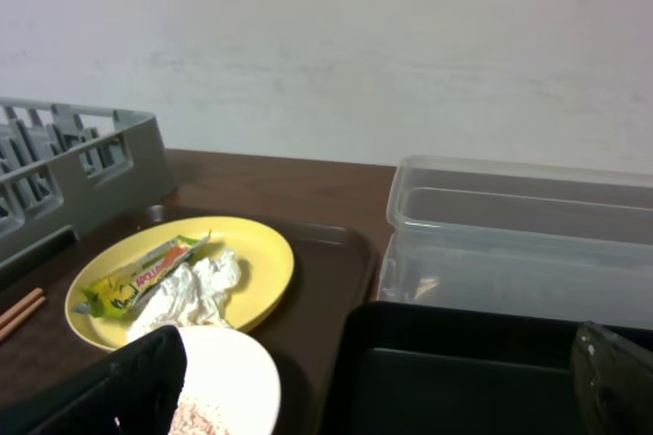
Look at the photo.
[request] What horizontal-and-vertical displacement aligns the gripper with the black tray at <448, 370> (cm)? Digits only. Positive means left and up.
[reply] [-5.6, -15.0]
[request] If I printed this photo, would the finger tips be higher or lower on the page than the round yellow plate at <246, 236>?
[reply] lower
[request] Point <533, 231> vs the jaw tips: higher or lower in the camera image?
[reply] higher
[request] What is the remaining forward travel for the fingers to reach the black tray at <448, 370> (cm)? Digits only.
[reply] 14.2
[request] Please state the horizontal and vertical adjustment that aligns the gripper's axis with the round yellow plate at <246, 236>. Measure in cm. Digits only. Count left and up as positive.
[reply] [13.1, -11.8]
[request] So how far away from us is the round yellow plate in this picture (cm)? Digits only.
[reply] 40.8
